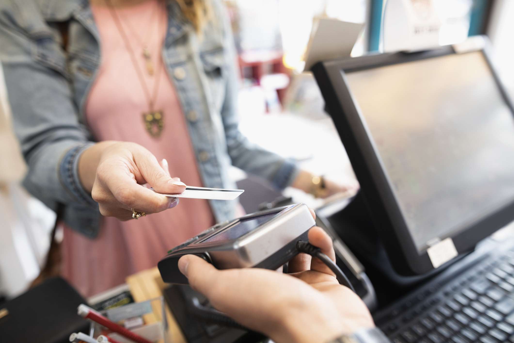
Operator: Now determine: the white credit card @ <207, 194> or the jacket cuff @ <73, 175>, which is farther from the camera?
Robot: The jacket cuff
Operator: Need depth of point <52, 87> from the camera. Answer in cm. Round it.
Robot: Around 54 centimeters
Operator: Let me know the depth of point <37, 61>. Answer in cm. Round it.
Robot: Around 53 centimeters
